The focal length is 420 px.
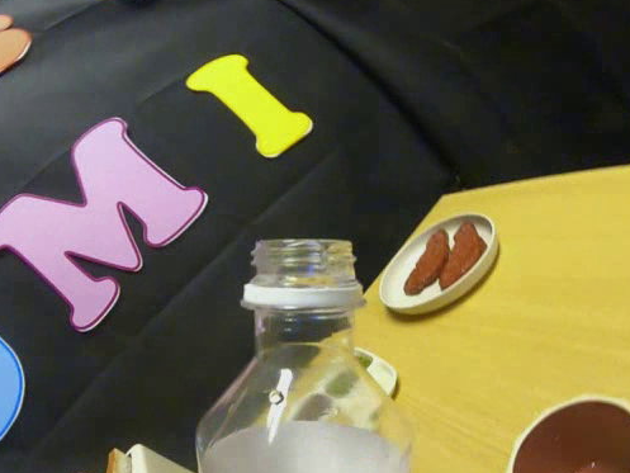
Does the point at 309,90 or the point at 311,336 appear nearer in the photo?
the point at 311,336

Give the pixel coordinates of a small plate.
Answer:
[440,261]

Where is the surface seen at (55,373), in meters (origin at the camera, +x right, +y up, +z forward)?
(-0.435, -0.235, 0.555)

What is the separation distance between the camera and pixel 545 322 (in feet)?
1.266

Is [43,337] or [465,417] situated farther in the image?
[43,337]

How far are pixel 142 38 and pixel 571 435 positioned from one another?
3.434 feet

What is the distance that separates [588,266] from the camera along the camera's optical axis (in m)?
0.403

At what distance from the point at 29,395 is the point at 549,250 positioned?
830mm

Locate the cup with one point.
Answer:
[579,471]

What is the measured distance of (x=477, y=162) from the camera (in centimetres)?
102.4

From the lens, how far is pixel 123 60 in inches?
29.95

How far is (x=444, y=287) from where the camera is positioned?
0.559 m

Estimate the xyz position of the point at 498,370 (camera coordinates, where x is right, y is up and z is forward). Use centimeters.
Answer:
(19.2, -15.1, 37.8)

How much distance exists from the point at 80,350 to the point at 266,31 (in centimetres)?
92.3

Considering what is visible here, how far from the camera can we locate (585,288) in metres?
0.381

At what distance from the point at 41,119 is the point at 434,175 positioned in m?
0.908

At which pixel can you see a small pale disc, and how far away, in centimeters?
(383,367), 50.8 centimeters

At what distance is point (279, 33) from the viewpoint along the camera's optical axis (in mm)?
949

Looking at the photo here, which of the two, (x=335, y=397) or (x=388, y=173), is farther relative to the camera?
(x=388, y=173)

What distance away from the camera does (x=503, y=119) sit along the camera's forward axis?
904 millimetres
